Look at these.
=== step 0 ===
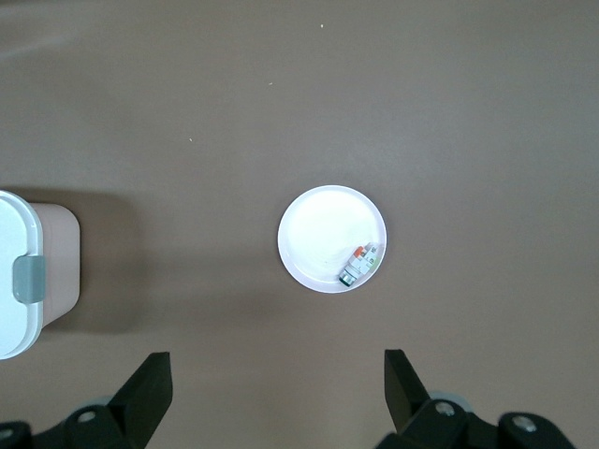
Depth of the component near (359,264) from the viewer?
Around 61.4 cm
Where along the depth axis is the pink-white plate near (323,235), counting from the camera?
Around 63.0 cm
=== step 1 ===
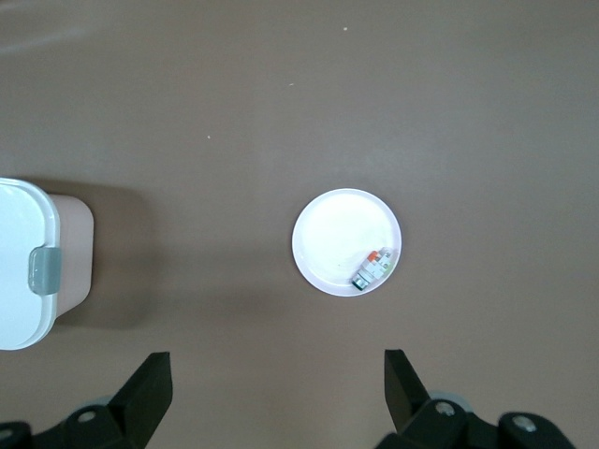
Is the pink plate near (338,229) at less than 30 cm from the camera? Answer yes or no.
No
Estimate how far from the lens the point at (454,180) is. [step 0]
Around 62.2 cm
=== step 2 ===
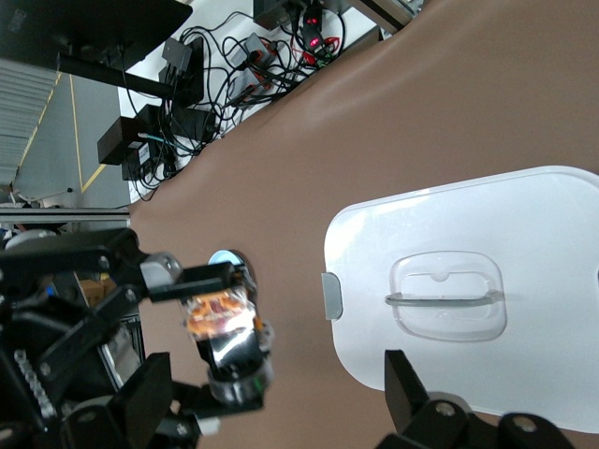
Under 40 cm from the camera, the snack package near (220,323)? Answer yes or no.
Yes
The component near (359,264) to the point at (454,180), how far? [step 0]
Around 21.9 cm
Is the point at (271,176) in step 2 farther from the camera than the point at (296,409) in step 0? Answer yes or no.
Yes
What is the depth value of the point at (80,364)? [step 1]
Around 65.8 cm
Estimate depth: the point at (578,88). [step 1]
Around 60.6 cm
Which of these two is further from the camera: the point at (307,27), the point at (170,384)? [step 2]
The point at (307,27)
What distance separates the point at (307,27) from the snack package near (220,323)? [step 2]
Around 66.8 cm
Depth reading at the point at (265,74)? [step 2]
Around 77.6 cm
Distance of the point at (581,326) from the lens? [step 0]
Around 63.7 cm
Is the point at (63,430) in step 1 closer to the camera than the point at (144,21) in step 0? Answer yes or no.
Yes
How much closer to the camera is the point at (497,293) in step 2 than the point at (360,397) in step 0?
29.5 cm
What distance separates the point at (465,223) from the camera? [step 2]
Around 37.9 cm
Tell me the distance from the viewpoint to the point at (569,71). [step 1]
Around 60.5 cm
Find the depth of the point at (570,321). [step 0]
Around 63.6 cm
